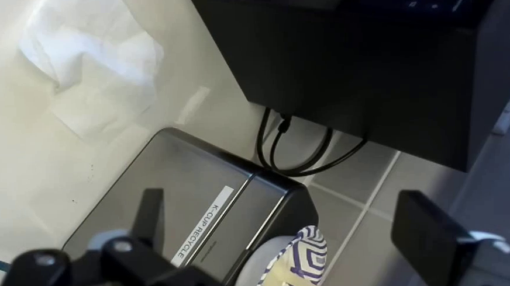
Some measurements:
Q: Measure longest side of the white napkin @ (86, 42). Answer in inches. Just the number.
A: 6.7
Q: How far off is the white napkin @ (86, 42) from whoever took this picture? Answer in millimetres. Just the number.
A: 442
